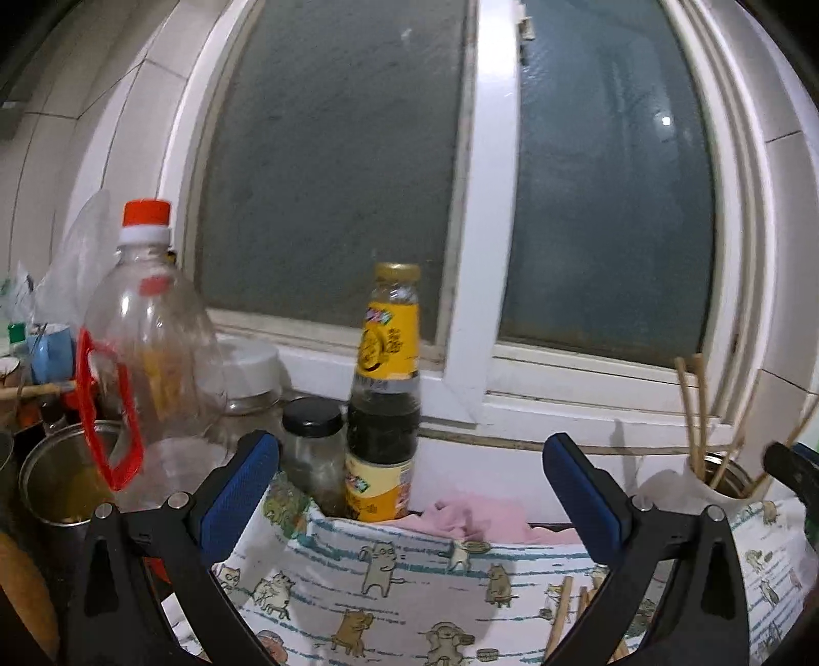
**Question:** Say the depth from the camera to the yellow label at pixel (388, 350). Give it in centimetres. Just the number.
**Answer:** 21

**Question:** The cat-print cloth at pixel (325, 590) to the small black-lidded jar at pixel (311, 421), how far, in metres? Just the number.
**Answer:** 0.14

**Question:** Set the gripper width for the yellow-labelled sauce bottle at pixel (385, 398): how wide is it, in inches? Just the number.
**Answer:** 2

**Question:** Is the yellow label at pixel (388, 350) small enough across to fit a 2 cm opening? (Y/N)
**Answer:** N

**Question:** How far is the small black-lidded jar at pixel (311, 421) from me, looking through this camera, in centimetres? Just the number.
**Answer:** 24

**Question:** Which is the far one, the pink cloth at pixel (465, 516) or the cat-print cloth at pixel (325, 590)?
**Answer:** pink cloth

